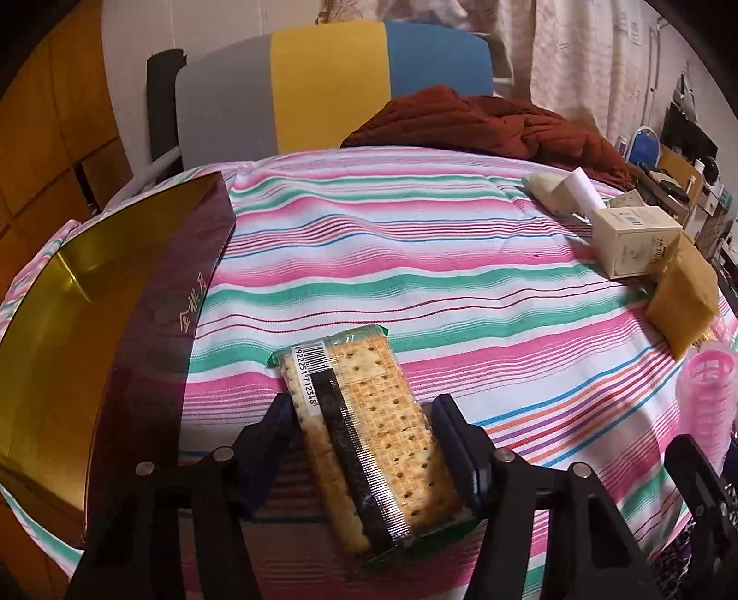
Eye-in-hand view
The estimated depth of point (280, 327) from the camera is 6.1 inches.
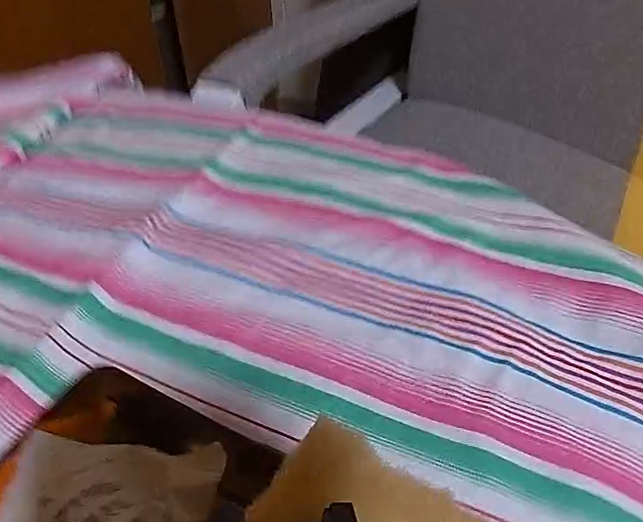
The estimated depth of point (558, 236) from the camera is 11.5 inches.
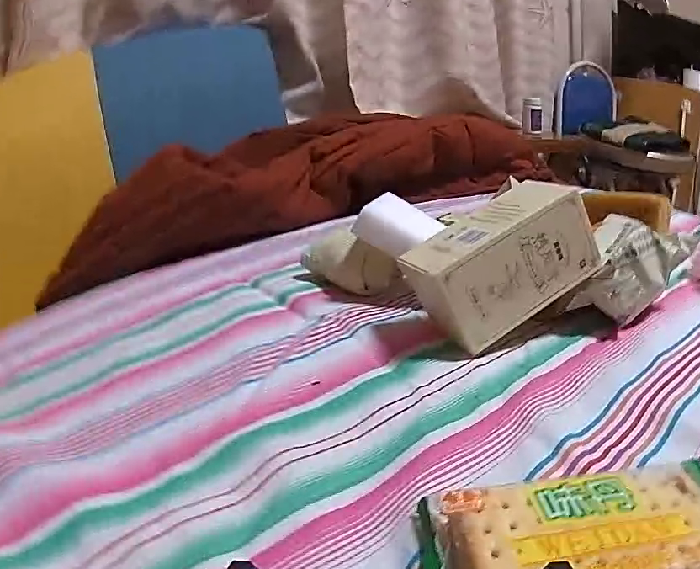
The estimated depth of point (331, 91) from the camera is 48.2 inches.
